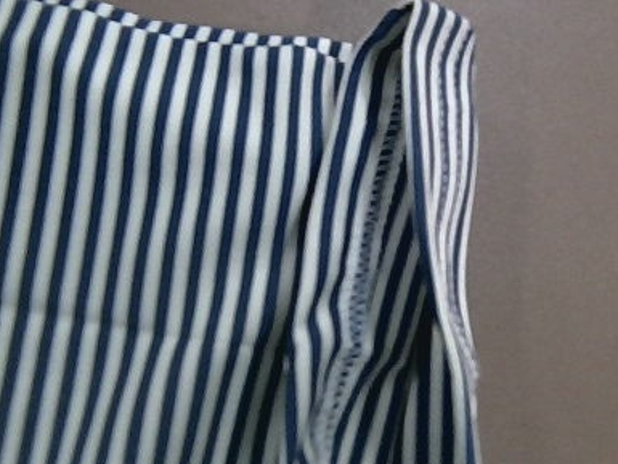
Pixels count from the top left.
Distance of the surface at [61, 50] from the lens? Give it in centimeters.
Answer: ~17.9 cm
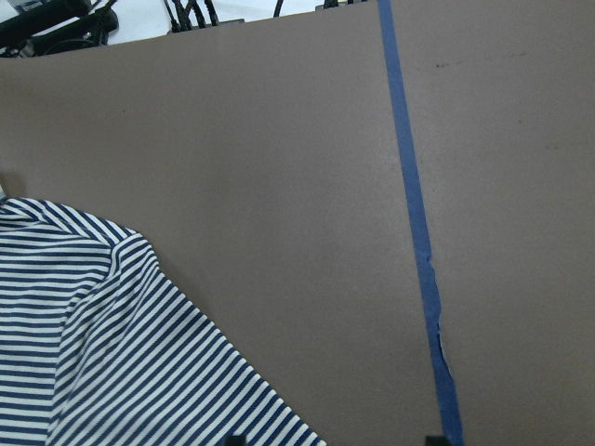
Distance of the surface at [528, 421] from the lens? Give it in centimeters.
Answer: ~21.9 cm
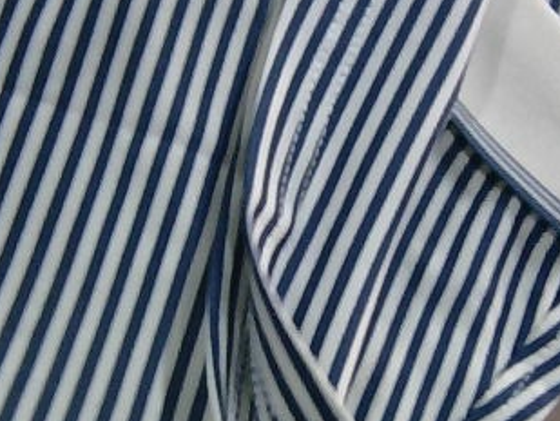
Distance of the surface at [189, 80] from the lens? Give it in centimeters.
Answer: ~20.2 cm
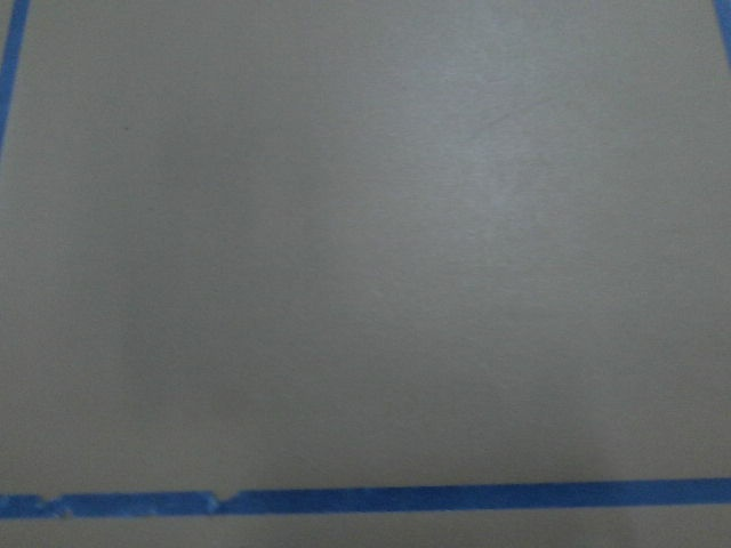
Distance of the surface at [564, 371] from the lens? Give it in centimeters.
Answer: ~23.6 cm
